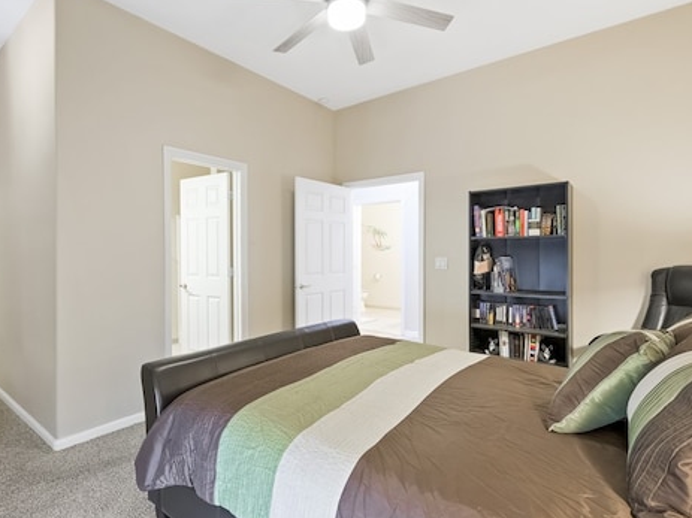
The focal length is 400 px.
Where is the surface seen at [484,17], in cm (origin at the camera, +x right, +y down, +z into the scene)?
(103, -182, 307)

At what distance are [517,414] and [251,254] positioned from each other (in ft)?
9.50

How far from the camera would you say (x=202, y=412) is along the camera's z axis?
1.47 meters

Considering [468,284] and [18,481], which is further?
[468,284]

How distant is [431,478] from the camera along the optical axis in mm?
1065

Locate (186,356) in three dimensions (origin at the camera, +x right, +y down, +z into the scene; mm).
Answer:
(-749, 451, 1808)

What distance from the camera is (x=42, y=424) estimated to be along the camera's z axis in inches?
102

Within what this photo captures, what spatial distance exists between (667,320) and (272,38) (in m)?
3.59

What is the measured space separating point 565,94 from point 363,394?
10.6 ft

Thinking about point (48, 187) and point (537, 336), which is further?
point (537, 336)

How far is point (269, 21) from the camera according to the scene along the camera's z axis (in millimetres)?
3001

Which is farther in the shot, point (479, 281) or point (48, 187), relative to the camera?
point (479, 281)

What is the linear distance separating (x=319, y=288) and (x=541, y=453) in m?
3.29

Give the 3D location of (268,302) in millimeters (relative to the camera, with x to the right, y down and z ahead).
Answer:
(-808, 442, 4038)

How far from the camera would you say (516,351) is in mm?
3614

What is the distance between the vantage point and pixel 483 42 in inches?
135

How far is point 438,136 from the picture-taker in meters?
4.13

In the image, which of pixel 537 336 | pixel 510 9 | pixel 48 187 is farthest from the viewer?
pixel 537 336

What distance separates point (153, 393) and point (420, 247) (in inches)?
122

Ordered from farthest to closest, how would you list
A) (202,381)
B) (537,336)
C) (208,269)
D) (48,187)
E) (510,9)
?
(208,269), (537,336), (510,9), (48,187), (202,381)

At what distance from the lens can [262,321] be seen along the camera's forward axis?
13.0 ft

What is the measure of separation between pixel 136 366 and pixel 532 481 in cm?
275

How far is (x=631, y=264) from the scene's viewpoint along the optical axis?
10.8ft
